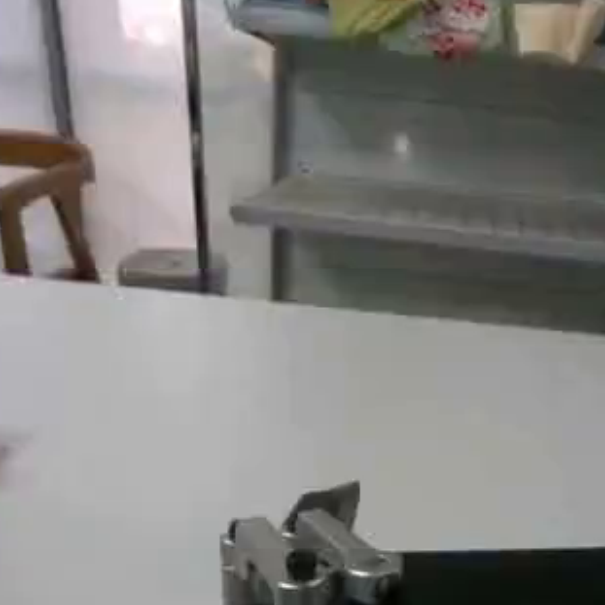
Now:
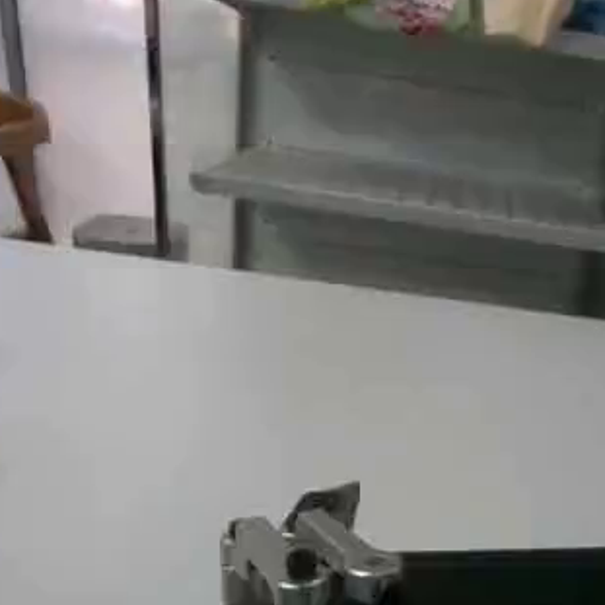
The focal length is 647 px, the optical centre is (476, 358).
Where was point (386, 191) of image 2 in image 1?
[422, 215]
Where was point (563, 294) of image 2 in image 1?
[604, 311]
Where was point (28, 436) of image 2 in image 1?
[86, 485]
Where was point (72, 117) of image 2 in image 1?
[117, 156]
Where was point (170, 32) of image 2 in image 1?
[207, 69]
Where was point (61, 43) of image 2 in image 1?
[104, 85]
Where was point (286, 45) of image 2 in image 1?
[319, 75]
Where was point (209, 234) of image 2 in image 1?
[248, 264]
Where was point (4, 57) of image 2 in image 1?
[52, 101]
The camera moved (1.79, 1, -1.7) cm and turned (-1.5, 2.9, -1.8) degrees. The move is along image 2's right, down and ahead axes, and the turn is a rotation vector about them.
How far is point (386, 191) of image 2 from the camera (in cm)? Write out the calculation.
Match in image 1: (422, 215)
Lens distortion: small
Without the rotation = (422, 215) rotated by (1.5, -2.9, 1.8) degrees = (393, 194)
Shift in x = 393 - 386 = 7 px, too small to triangulate
Depth: about 135.6 cm
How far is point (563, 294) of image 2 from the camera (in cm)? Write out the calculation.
Match in image 1: (604, 311)
Lens distortion: small
Without the rotation = (604, 311) rotated by (1.5, -2.9, 1.8) degrees = (572, 298)
Shift in x = 572 - 563 = 9 px, too small to triangulate
Depth: about 171.5 cm
